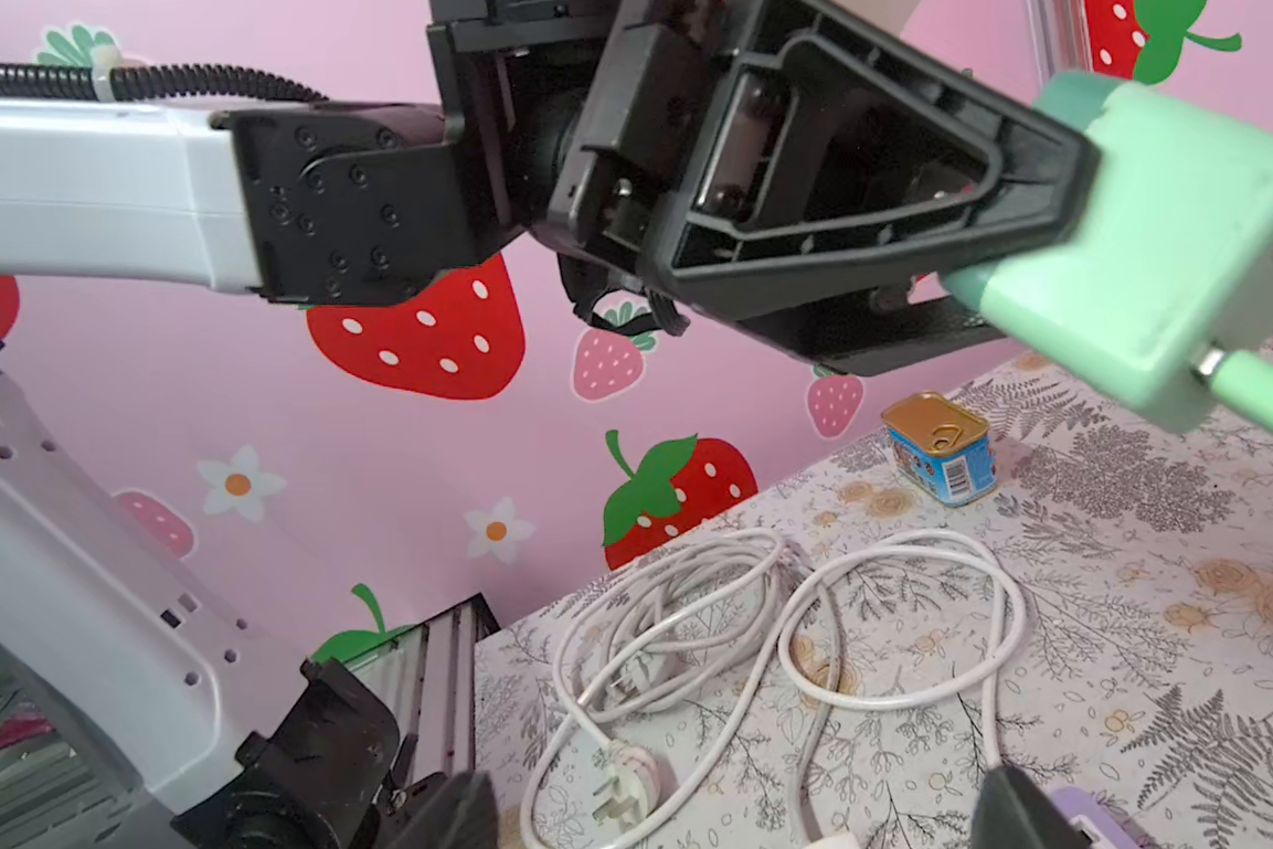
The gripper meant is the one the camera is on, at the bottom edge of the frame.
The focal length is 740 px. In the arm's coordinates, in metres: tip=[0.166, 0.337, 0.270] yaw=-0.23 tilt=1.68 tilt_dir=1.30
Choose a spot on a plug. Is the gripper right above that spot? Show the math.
Plug: at (1170, 237)
Spot straight below the gripper: below the picture
Gap right in the picture: about 0.080 m
Gap up in the picture: about 0.036 m
Picture right, in the arm's axes = (cos(yaw), sin(yaw)) = (cos(-0.23), sin(-0.23)) = (0.974, -0.228)
Picture up, in the arm's axes = (-sin(yaw), cos(yaw)) = (0.228, 0.974)
Move = gap right * picture right + gap up * picture up = 0.080 * (0.974, -0.228) + 0.036 * (0.228, 0.974) = (0.086, 0.017) m
Goal = tip + move = (0.166, 0.337) + (0.086, 0.017) = (0.252, 0.354) m
Distance to move = sqrt(0.086^2 + 0.017^2) = 0.088 m
Lined up (within 0.02 m)? 0.088 >= 0.02, so no
